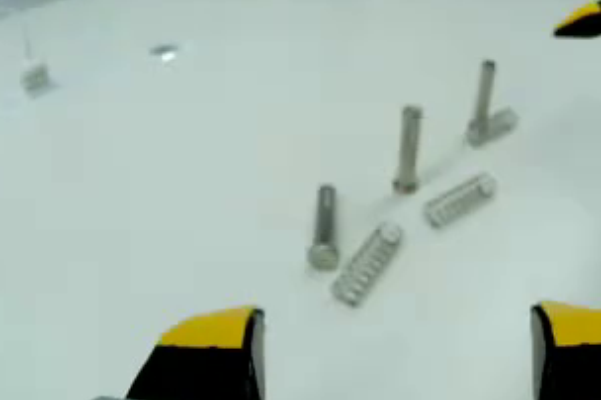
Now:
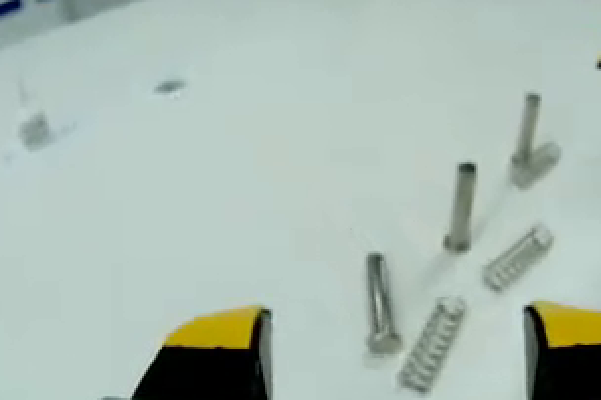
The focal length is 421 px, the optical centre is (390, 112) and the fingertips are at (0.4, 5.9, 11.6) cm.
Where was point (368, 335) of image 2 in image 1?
[309, 250]
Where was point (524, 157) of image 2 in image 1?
[481, 121]
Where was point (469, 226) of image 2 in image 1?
[417, 170]
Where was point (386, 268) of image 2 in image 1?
[333, 196]
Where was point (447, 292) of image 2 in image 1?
[387, 220]
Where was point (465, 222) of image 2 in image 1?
[413, 165]
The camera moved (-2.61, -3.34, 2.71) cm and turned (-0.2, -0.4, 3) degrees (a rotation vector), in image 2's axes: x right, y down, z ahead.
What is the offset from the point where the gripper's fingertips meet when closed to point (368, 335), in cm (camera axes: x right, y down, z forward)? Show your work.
Match in image 1: (309, 250)
Lens distortion: too large to triangulate
Depth by eye ≈ 18.2 cm
Right of the camera ≈ -1.0 cm
Down from the camera ≈ 10.7 cm
Offset = (right, down, depth) - fingertips = (-1.0, 10.7, 18.2) - (0.4, 5.9, 11.6) = (-1.4, 4.8, 6.6) cm
Would the fingertips close on that exact spot? no
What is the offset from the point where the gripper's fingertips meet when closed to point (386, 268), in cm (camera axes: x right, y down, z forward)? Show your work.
Match in image 1: (333, 196)
Lens distortion: small
With the camera's turn undone = (333, 196) rotated by (0.2, 0.4, -3) degrees = (340, 197)
Disparity in y = 197 - 268 = -71 px
Pixels from centre = 197 - 112 = 85 px
Depth = (focal length × move down - pixels from centre × move ahead) / disparity = (421 × (-3.34) - 85 × 2.71) / (-71) = (-1406.14 - 230.35) / (-71) = -1636.49 / (-71) = 23.0 cm
Right of the camera ≈ -0.2 cm
Down from the camera ≈ 9.0 cm
Offset = (right, down, depth) - fingertips = (-0.2, 9.0, 23.0) - (0.4, 5.9, 11.6) = (-0.6, 3.1, 11.4) cm
Would the fingertips close on that exact spot? no
